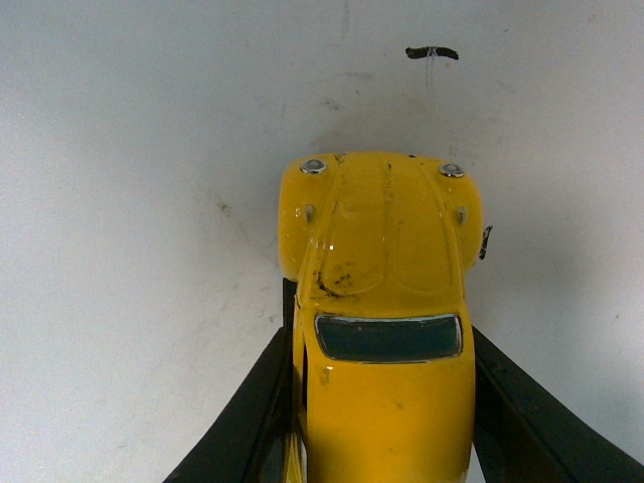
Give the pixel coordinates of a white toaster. I can't tell, because I don't see any white toaster.
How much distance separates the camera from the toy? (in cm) About 7.5 cm.
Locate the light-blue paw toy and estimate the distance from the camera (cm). I can't tell, because I don't see any light-blue paw toy.
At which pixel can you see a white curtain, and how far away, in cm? No white curtain in view, so I can't say.
